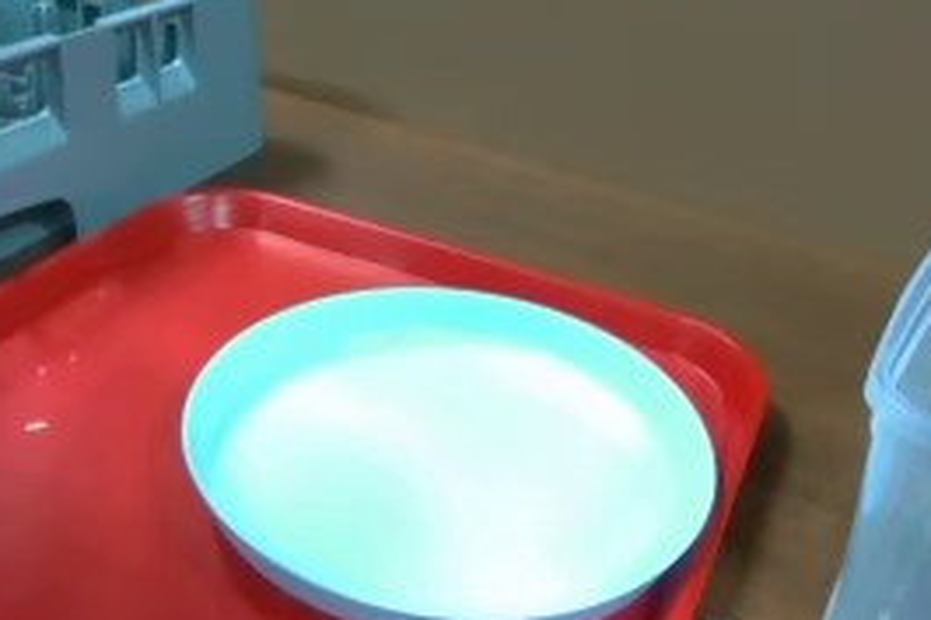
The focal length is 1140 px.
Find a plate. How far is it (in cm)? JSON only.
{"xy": [449, 453], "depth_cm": 41.2}
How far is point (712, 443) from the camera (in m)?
0.433
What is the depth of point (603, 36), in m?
0.636
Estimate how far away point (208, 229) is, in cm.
55.3
